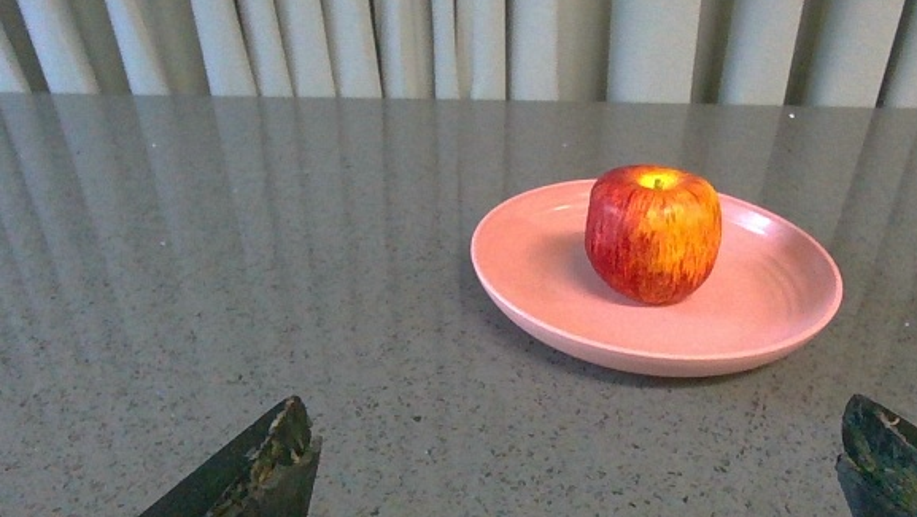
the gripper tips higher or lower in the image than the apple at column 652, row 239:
lower
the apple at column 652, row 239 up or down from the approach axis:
down
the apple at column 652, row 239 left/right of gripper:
right
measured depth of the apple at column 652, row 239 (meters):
0.29
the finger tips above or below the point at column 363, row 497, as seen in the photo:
above
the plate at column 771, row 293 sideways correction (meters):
right: 0.13
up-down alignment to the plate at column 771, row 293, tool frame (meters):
down: 0.11
